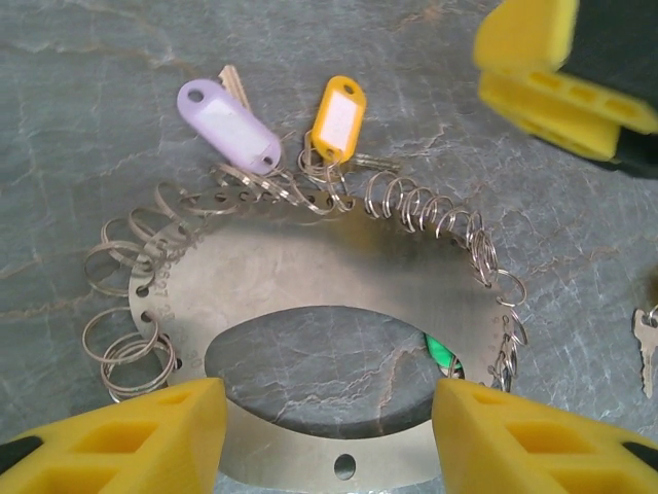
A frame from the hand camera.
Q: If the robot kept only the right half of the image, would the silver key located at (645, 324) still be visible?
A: yes
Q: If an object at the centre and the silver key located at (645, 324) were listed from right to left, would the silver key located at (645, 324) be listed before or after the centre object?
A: before
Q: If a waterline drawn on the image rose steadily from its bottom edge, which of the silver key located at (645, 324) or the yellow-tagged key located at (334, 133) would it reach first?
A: the silver key
